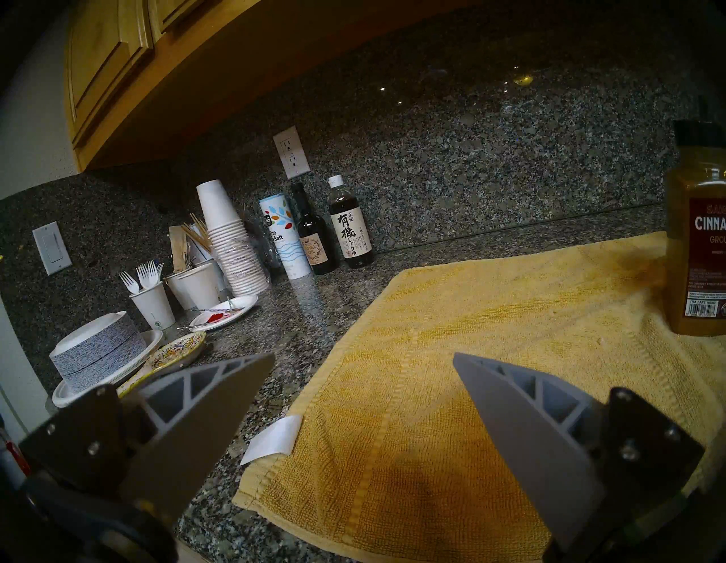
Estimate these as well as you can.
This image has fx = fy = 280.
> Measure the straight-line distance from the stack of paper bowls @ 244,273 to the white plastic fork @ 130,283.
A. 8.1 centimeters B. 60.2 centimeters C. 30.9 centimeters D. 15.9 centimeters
C. 30.9 centimeters
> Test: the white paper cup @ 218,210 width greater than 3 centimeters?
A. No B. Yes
B. Yes
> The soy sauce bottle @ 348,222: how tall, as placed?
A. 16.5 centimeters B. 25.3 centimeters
A. 16.5 centimeters
